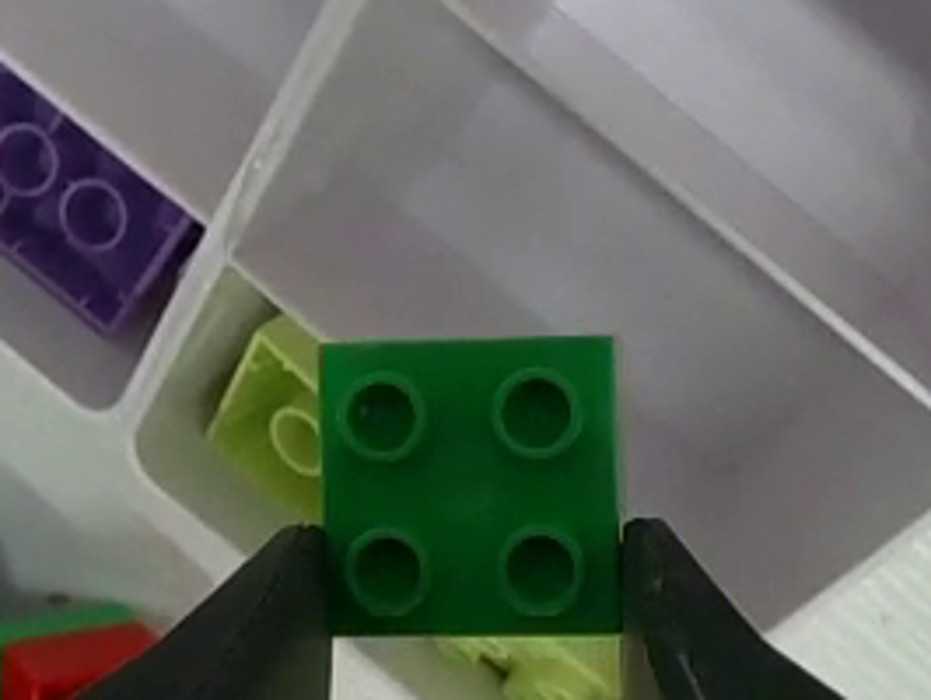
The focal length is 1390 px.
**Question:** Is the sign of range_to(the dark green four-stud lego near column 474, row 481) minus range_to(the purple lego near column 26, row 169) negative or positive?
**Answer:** negative

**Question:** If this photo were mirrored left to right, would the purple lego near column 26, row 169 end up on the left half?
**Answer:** no

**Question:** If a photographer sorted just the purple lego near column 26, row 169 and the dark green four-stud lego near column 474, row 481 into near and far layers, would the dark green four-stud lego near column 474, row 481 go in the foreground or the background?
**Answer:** the foreground

